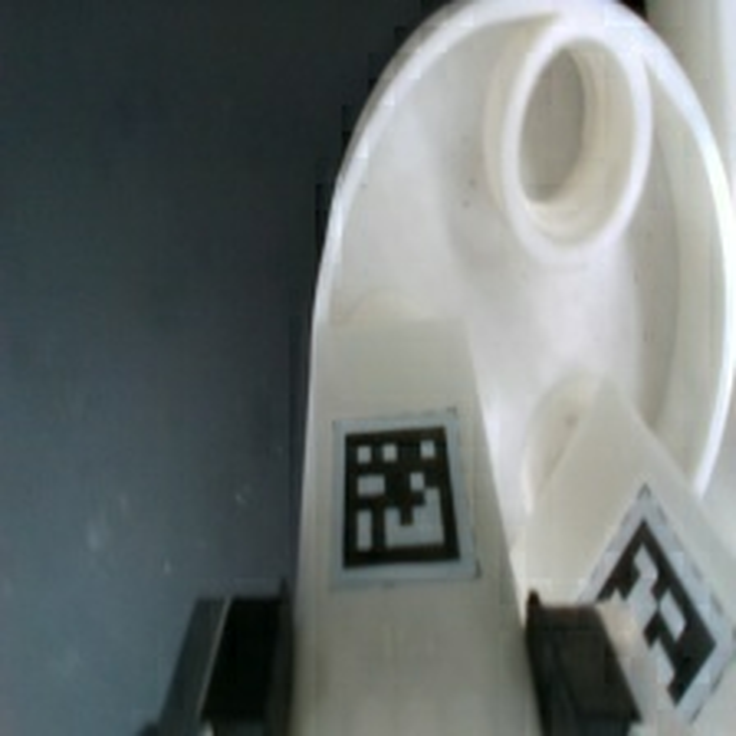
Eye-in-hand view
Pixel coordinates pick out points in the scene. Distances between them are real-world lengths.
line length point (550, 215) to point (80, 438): 14.0 cm.
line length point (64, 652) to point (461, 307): 14.5 cm.
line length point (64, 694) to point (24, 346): 7.1 cm.
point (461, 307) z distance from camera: 14.3 cm.
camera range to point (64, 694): 17.6 cm.
